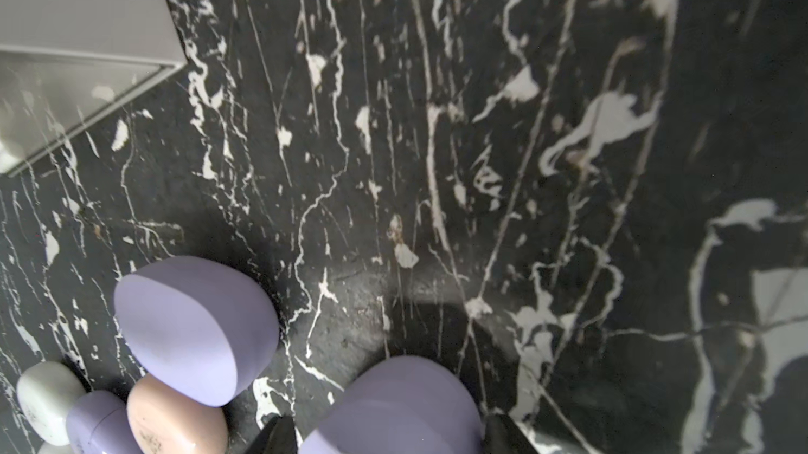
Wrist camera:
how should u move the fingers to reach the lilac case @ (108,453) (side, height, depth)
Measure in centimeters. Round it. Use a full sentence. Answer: In the tool frame, the lilac case @ (108,453) is offset from the fingertips by 15cm left, 9cm down and 6cm forward.
